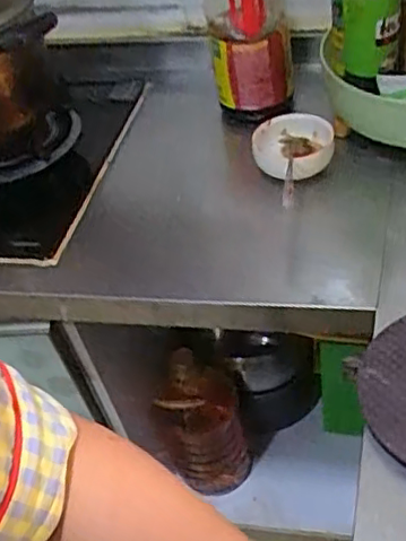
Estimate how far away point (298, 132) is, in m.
0.851
